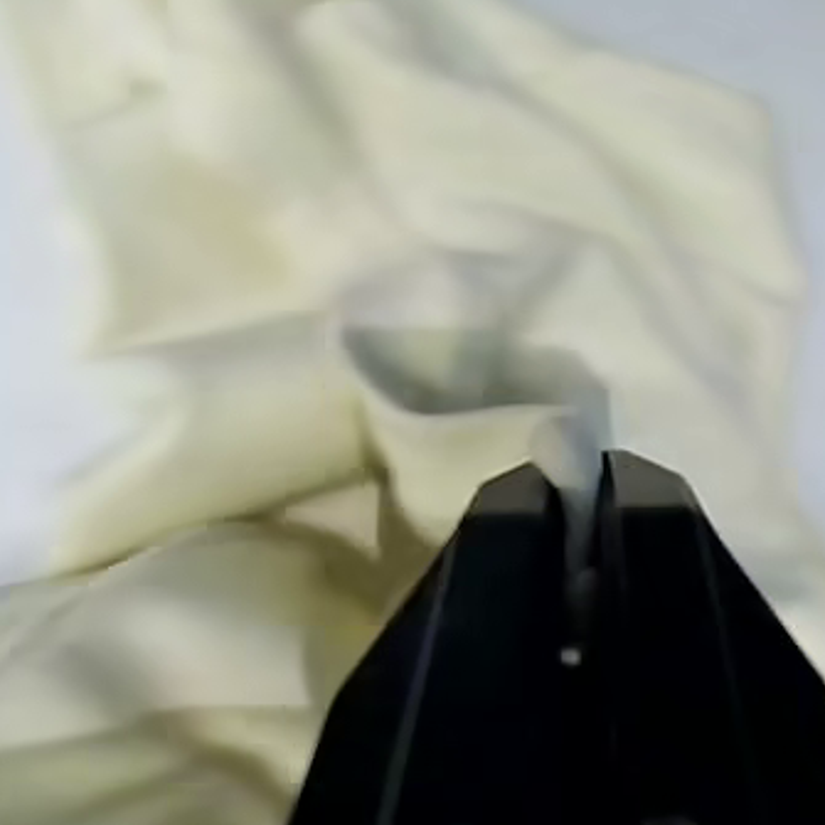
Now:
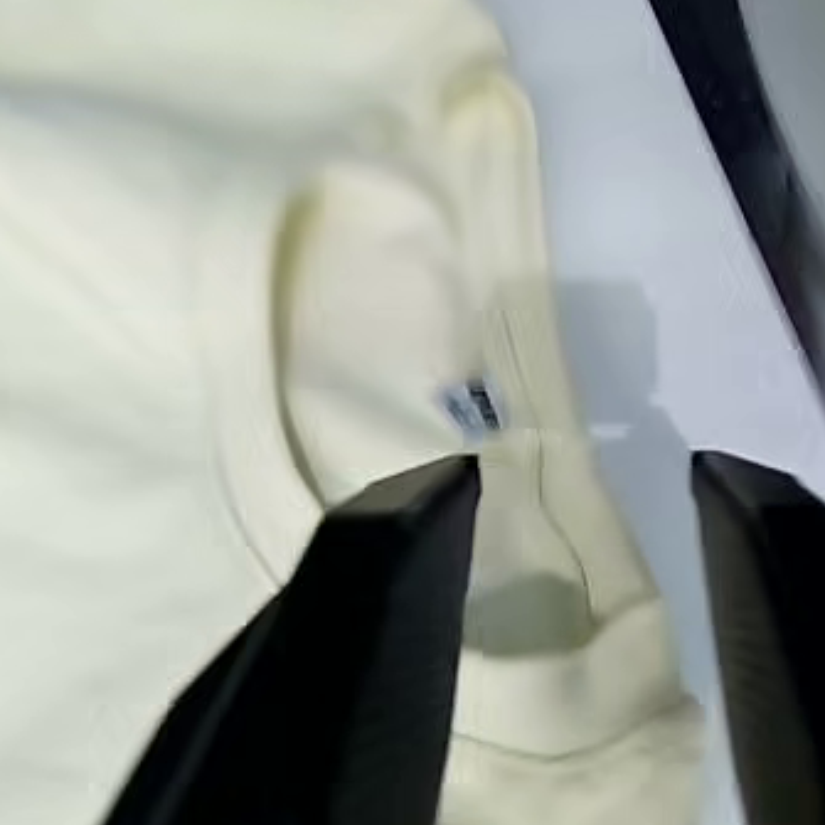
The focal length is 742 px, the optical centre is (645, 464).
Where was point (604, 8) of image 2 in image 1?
out of view
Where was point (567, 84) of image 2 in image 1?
out of view
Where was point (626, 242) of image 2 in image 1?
out of view
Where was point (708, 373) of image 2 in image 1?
out of view
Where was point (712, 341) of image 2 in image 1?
out of view
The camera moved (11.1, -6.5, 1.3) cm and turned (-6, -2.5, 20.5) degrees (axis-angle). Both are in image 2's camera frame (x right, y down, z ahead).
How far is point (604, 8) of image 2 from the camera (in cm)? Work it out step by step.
Match in image 1: out of view, so can't triangulate
Depth by eye ≈ 23.1 cm
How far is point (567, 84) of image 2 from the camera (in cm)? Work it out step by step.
Match in image 1: out of view, so can't triangulate
Depth by eye ≈ 22.0 cm
